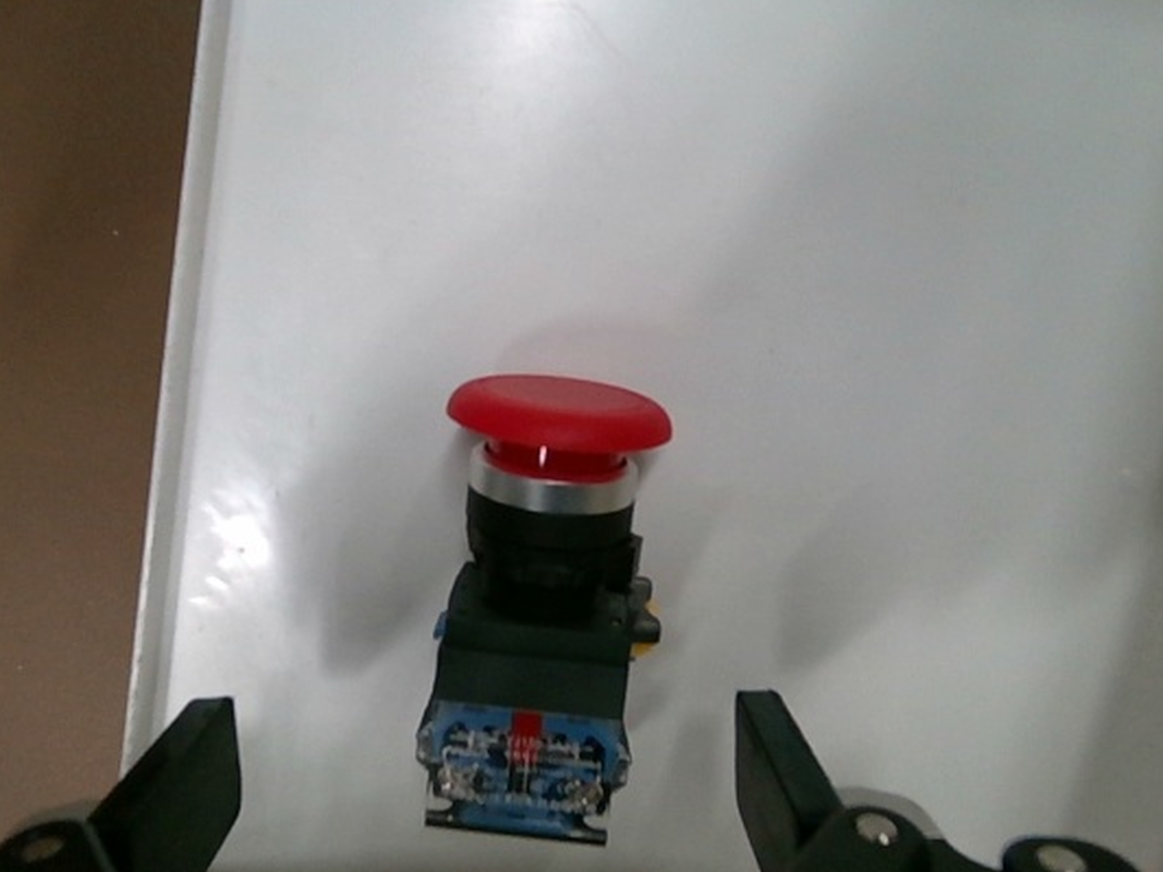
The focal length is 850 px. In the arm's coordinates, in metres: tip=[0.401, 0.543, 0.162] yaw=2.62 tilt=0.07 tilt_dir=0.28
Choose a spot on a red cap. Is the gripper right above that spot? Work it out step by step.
Red cap: pixel (565, 429)
Where the gripper would land: (487, 709)
Gap right in the picture ≈ 0.016 m
Gap up in the picture ≈ 0.059 m
Picture right, in the arm's axes = (cos(yaw), sin(yaw)) = (cos(2.62), sin(2.62)) = (-0.867, 0.498)
Picture up, in the arm's axes = (-sin(yaw), cos(yaw)) = (-0.498, -0.867)
Move = gap right × picture right + gap up × picture up = 0.016 × (-0.867, 0.498) + 0.059 × (-0.498, -0.867) = (-0.043, -0.043) m
Target = tip + move = (0.401, 0.543) + (-0.043, -0.043) = (0.358, 0.500) m
Length of the move = √((-0.043)² + (-0.043)²) = 0.061 m
Lined up (within 0.02 m)? 0.061 ≥ 0.02, so no
